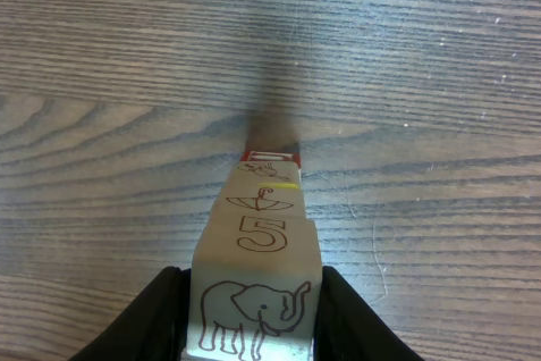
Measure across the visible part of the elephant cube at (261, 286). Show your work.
Real size ≈ 2.9 cm
Endpoints: (192, 282), (318, 291)
Size in pixels = √((318 − 192)² + (291 − 282)²) = 126 px
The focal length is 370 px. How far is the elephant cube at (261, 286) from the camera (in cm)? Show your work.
Distance from the camera = focal length × real size ÷ size in pixels = 370 × 2.9 ÷ 126 = 8.5 cm
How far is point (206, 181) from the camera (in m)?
0.208
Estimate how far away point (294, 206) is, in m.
0.122
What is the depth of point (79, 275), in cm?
23.6
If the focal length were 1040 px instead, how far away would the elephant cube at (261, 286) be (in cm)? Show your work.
Distance from the camera = focal length × real size ÷ size in pixels = 1040 × 2.9 ÷ 126 = 23.9 cm
